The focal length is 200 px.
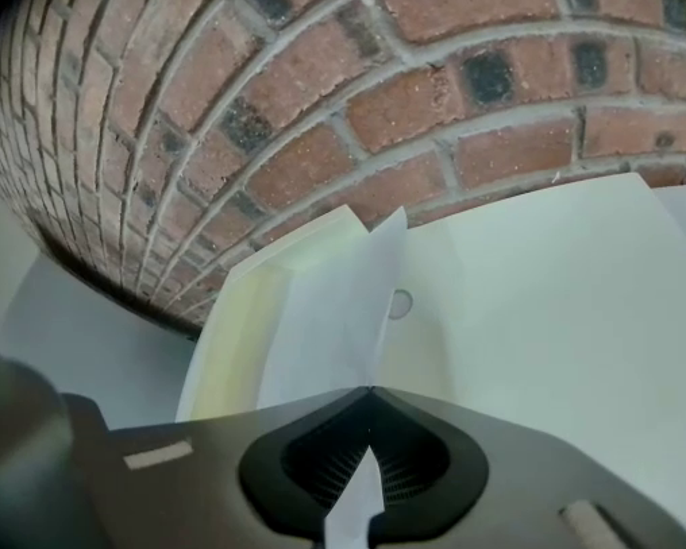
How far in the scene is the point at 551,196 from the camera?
4.84 inches

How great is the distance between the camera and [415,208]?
7.51 inches

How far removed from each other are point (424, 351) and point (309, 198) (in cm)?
17.7

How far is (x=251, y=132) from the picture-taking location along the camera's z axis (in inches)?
6.05

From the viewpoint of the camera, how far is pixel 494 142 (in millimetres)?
119

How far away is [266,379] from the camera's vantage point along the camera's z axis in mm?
224

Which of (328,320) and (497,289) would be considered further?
(328,320)

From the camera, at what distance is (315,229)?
0.746ft

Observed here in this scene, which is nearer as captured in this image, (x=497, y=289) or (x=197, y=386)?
(x=497, y=289)

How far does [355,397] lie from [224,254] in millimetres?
304

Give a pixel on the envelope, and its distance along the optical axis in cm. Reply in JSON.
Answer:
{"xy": [551, 306], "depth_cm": 9.1}

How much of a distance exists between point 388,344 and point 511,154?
0.622 ft

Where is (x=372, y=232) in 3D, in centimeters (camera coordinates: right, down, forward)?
(3.1, -4.6, 22.1)

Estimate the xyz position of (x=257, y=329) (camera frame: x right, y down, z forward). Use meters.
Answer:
(-0.112, 0.070, 0.254)

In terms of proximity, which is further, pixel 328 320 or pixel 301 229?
pixel 301 229

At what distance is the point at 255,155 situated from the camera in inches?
6.75

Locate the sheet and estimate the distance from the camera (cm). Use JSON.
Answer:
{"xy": [336, 312], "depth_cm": 20.3}

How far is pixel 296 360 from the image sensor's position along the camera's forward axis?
0.212 meters

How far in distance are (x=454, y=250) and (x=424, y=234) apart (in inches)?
1.55
